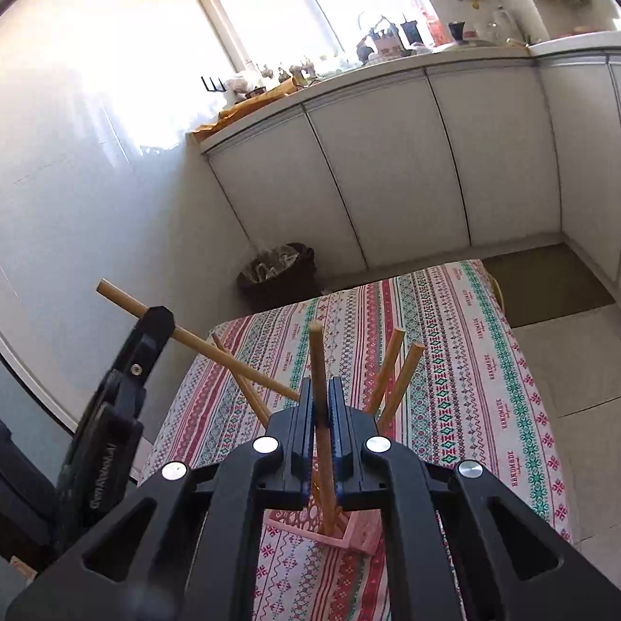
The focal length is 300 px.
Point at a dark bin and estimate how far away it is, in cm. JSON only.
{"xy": [293, 285], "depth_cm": 89.4}
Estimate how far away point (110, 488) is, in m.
0.064
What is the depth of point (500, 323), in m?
0.368
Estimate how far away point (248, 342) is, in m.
0.572
